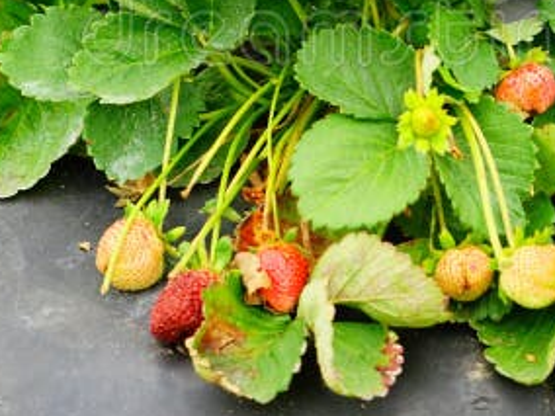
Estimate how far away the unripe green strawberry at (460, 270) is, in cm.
164.6
